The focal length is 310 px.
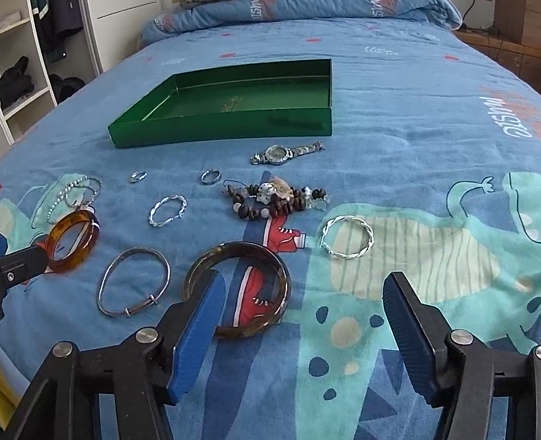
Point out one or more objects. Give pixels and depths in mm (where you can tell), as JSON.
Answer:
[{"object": "dark tortoiseshell bangle", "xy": [282, 279]}, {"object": "empty green tray", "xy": [217, 127], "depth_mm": 340}]

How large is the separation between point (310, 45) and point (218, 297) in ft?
2.483

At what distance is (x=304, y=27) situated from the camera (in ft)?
3.129

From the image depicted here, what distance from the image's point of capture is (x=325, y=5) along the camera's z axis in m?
1.082

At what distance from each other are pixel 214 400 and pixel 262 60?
656 millimetres

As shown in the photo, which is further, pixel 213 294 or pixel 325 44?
pixel 325 44

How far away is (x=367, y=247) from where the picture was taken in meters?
0.215

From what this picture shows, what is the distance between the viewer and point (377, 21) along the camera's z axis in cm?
101.0

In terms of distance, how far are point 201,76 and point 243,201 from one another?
1.189 feet

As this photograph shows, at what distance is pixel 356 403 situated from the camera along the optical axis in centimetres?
14.3

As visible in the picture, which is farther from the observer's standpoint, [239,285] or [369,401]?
[239,285]

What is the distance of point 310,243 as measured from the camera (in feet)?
0.741

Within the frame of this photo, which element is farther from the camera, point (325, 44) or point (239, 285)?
point (325, 44)

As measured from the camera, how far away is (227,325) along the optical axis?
189 mm

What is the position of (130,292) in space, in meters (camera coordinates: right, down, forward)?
(-0.111, 0.058, 0.219)

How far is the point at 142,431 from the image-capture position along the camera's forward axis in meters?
0.047

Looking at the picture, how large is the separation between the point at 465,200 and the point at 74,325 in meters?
0.342

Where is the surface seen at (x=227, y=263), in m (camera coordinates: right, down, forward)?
(-0.032, 0.032, 0.224)
